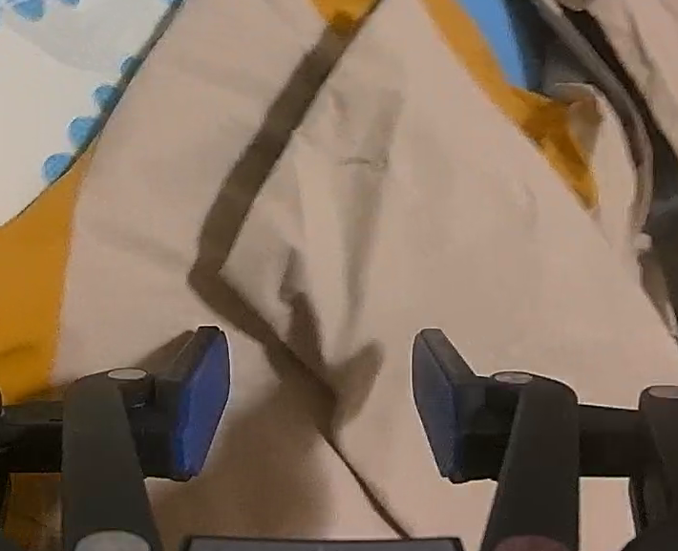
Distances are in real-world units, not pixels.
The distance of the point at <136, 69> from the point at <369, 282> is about 94 mm.
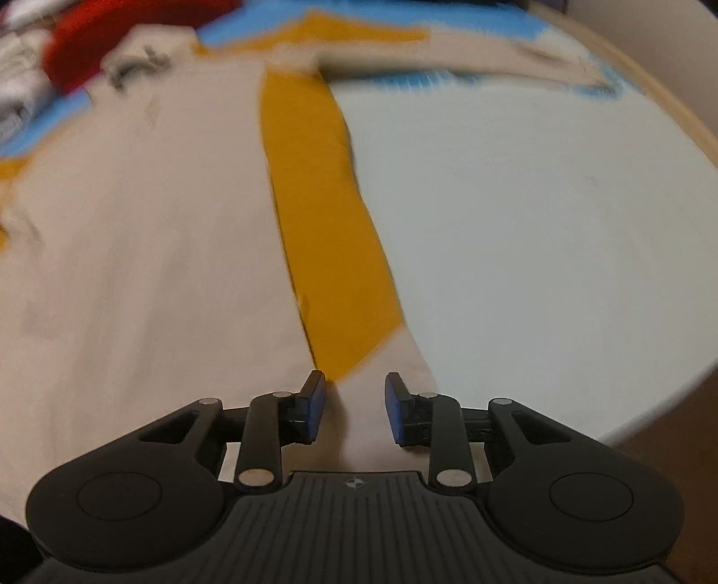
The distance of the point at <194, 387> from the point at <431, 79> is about 422 mm.
